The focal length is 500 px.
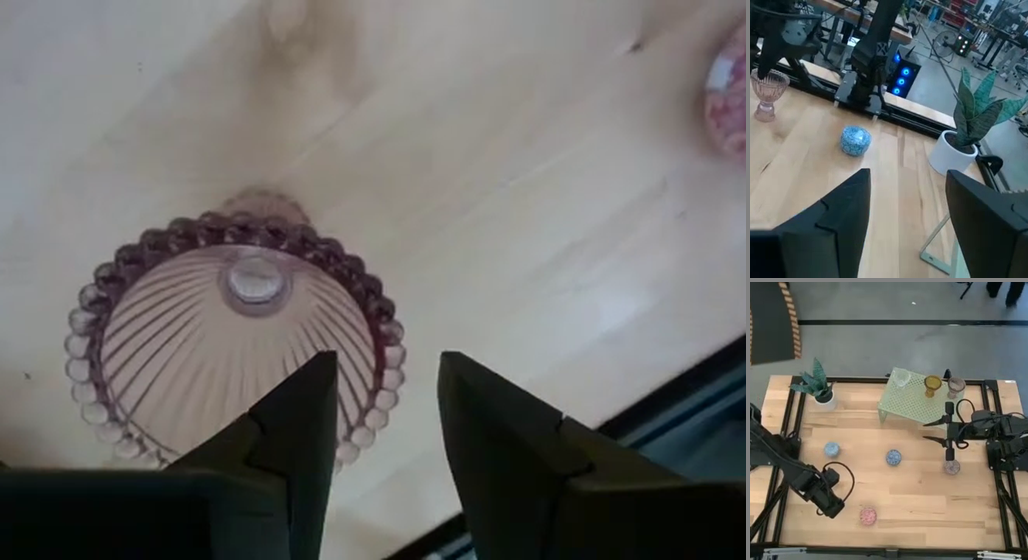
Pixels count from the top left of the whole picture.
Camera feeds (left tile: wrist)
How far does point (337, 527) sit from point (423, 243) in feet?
0.511

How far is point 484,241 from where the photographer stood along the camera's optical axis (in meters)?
0.203

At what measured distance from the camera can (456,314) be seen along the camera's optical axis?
214mm

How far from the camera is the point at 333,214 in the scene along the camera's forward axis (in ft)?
0.615

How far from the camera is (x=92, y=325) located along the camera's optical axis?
4.35 inches

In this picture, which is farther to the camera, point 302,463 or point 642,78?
point 642,78

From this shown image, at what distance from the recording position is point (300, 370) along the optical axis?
9.2cm

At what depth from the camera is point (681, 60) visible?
18.6 centimetres

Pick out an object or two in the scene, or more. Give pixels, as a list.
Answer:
- pink glass cup [227,337]

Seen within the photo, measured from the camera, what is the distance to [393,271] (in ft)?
0.660

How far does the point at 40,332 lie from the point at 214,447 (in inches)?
6.50

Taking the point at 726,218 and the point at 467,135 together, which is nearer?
the point at 467,135

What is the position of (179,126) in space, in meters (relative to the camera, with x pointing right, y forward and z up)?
(-0.066, 0.166, 0.052)

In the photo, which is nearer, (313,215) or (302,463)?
(302,463)

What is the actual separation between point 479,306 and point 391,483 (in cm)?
10.1

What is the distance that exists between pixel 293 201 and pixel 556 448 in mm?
138

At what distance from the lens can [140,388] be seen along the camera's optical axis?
0.404 feet

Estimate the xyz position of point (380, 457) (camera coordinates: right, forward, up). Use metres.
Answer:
(0.003, 0.240, -0.085)
